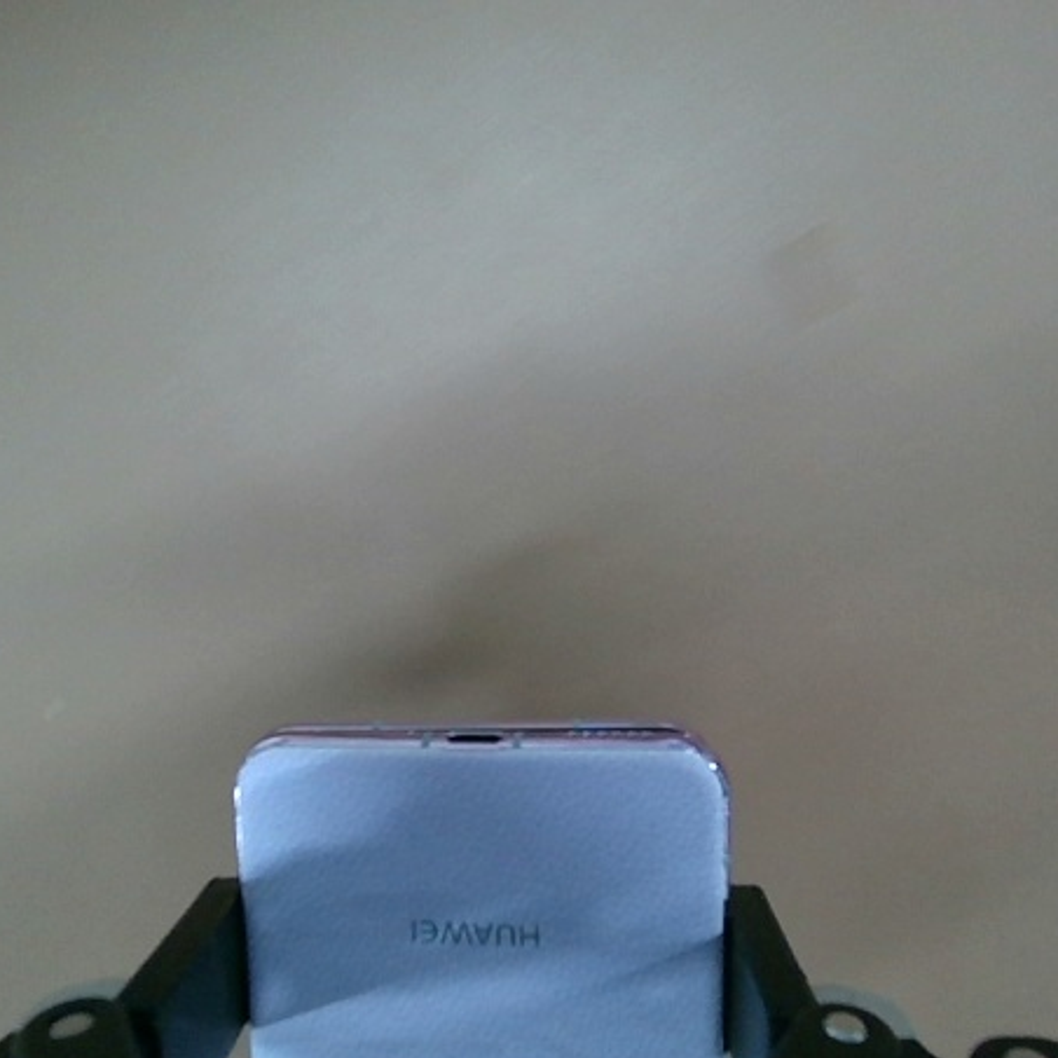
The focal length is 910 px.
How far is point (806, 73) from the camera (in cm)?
29.9
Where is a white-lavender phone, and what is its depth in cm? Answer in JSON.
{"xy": [485, 907], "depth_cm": 13.7}
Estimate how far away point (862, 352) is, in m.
0.32
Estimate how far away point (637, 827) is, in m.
0.14
